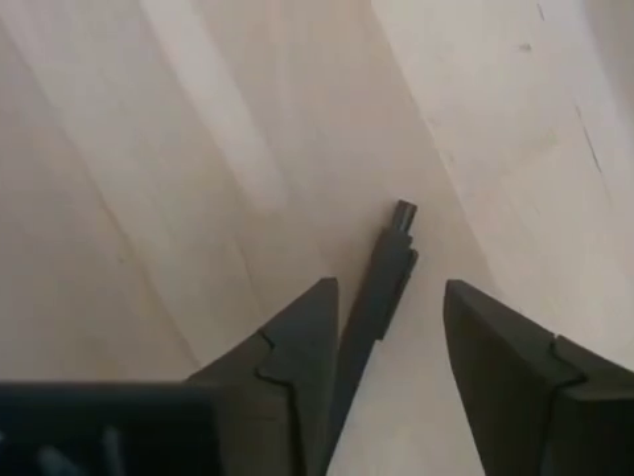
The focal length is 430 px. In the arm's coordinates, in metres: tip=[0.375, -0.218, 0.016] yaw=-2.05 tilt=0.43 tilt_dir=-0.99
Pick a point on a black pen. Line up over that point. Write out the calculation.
Black pen: pixel (378, 286)
Where the gripper would land: (367, 297)
Error right in the image ~ 0.004 m
Error up in the image ~ 0.003 m
Image right, in the arm's axes = (cos(yaw), sin(yaw)) = (cos(-2.05), sin(-2.05)) = (-0.461, -0.887)
Image up, in the arm's axes = (-sin(yaw), cos(yaw)) = (0.887, -0.461)
Move = error right * image right + error up * image up = 0.004 * (-0.461, -0.887) + 0.003 * (0.887, -0.461) = (0.001, -0.005) m
New position = tip + move = (0.375, -0.218) + (0.001, -0.005) = (0.376, -0.223) m
Length of the move = sqrt(0.001**2 + (-0.005)**2) = 0.005 m
Already lined up (within 0.02 m)? 0.005 < 0.02, so yes
